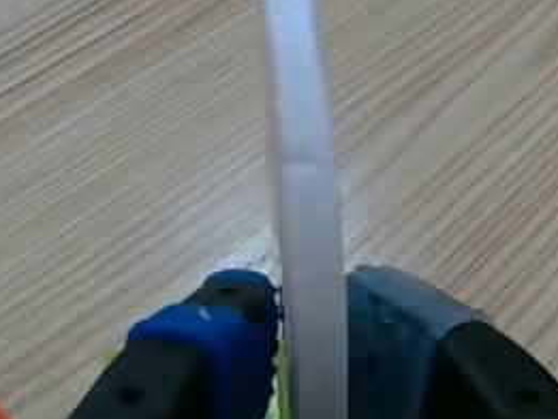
distance from the white leaf card at 300,191 to the surface at 471,221 in metres? A rough figure will do. About 0.09 meters.
Less than 0.14 meters from the camera: is that where the white leaf card at 300,191 is? Yes.
Give an estimate of the distance between the surface at 509,189 and the surface at 398,110. Report lengths in metres. A rough figure will do. About 0.04 meters.
